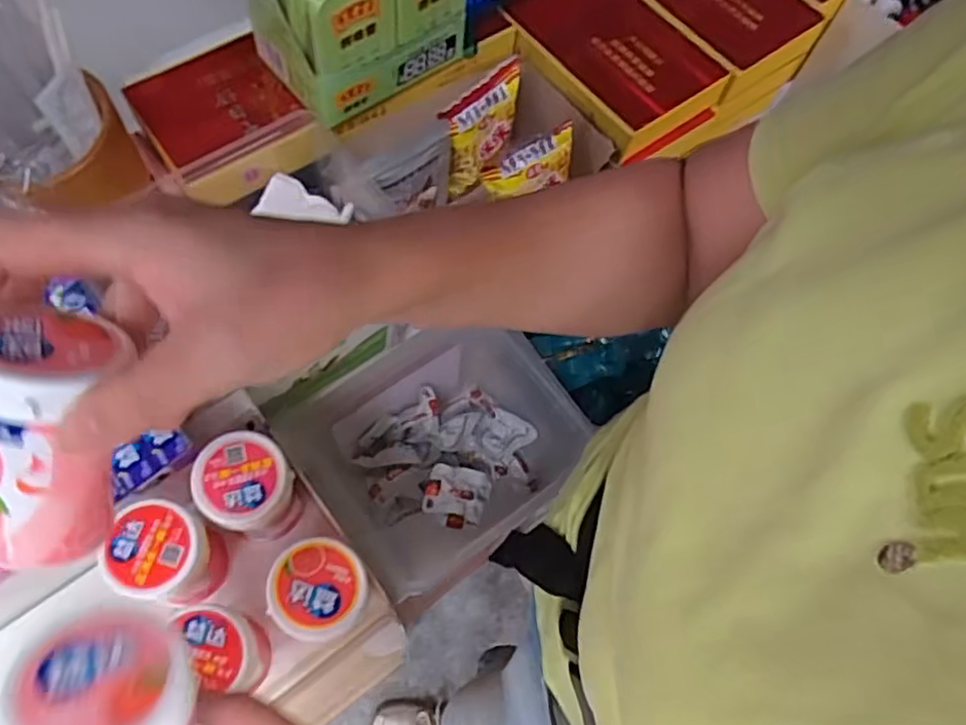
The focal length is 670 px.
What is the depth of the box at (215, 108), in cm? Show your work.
Edge pixels: (162, 182), (309, 112)
True size ~ 11.9 cm
Size in pixels = sqrt((309 - 162)**2 + (182 - 112)**2) = 163 px
Depth = focal length * true size / size in pixels = 670 * 11.9 / 163 = 48.9 cm
